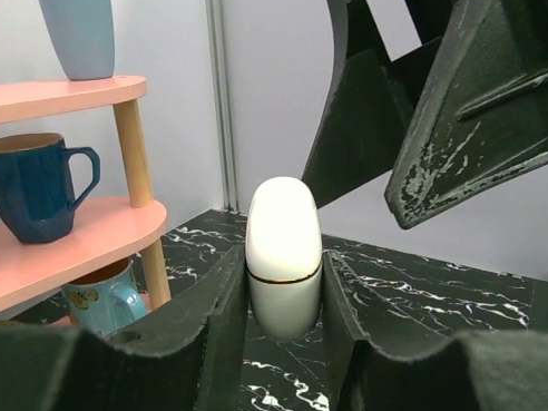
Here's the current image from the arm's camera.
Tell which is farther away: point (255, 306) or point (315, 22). Point (315, 22).
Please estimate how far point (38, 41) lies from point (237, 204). 0.578 m.
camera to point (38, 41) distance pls 0.650 m.
